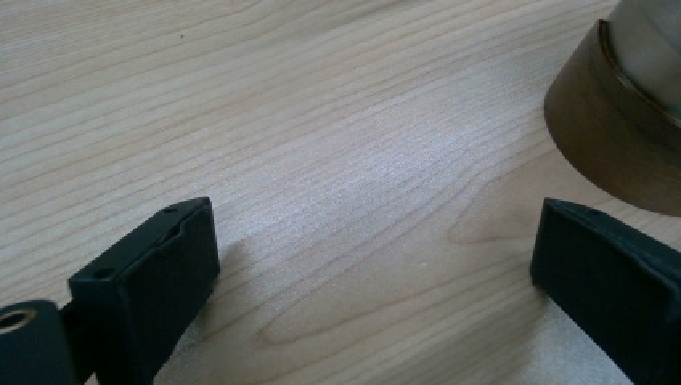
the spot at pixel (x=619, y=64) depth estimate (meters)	0.094
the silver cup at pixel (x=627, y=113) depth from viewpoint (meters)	0.094
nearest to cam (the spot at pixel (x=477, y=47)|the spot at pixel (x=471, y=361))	spot at pixel (x=471, y=361)
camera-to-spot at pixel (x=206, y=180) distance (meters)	0.113
